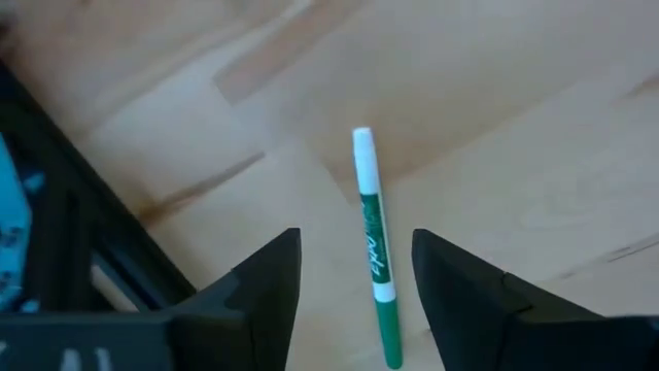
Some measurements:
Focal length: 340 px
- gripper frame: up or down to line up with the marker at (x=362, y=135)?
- It's up in the gripper's frame.
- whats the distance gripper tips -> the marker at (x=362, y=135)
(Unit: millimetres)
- About 64 millimetres from the marker at (x=362, y=135).
